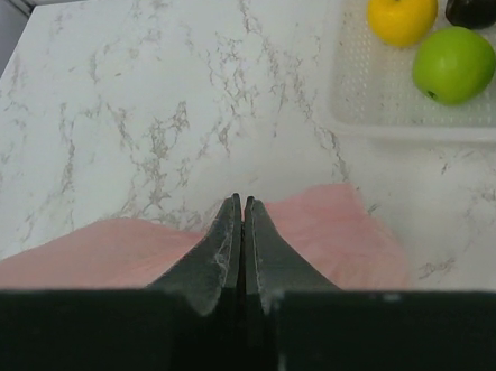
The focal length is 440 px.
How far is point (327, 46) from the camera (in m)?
0.467
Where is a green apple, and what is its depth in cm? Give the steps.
Location: (455, 65)
Opposite edges: (434, 98), (474, 32)
Size in the image = sqrt((474 - 434)^2 + (98 - 32)^2) = 77 px
Physical size: about 7.5 cm
Depth = focal length * physical size / size in the image = 440 * 7.5 / 77 = 42.9 cm
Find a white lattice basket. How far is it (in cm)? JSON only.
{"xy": [369, 99], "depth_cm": 52.5}
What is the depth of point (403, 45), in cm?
52.5
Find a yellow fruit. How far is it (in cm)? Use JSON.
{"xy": [402, 11], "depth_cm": 49.1}
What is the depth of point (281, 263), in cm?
9.0
